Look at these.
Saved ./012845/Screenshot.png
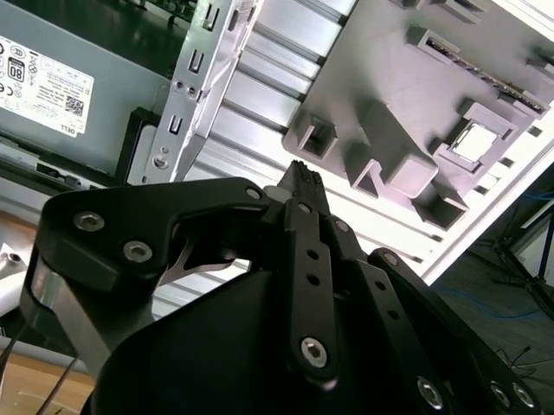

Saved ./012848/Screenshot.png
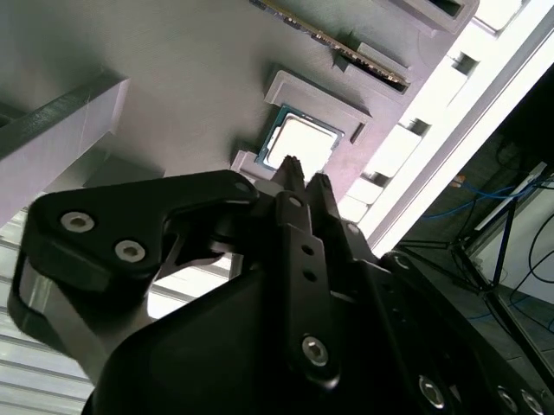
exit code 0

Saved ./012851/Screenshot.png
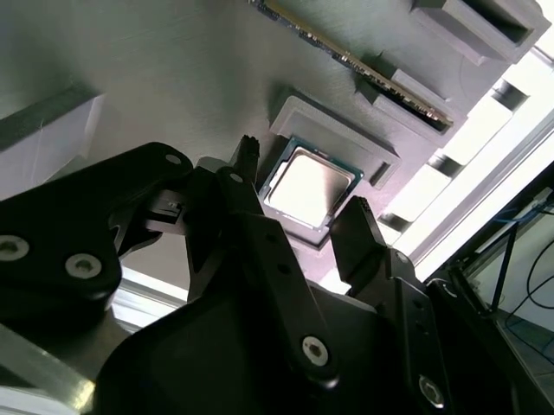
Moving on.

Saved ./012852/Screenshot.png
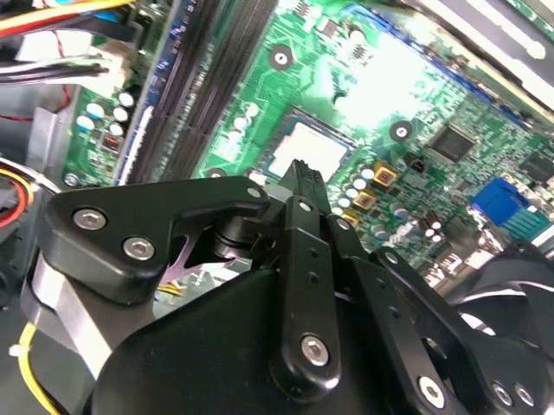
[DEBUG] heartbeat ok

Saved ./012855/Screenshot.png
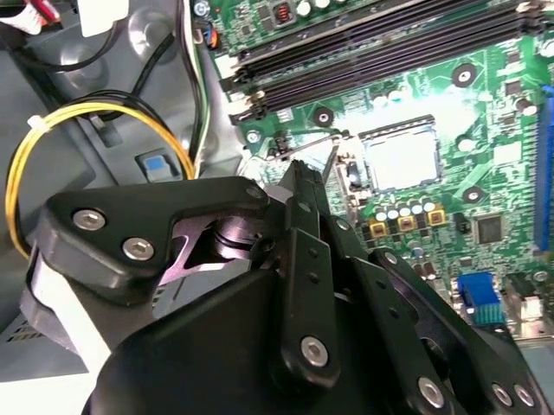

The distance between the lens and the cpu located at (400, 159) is 20.0 cm.
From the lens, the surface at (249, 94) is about 18.6 cm away.
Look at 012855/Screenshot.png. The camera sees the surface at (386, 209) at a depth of 22.1 cm.
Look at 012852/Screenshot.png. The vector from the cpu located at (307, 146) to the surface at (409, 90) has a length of 5.9 cm.
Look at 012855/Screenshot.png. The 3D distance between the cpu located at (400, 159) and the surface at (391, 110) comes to 2.9 cm.
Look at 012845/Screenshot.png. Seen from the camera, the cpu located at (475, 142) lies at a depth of 34.8 cm.
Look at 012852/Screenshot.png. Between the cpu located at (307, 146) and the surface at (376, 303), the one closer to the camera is the surface at (376, 303).
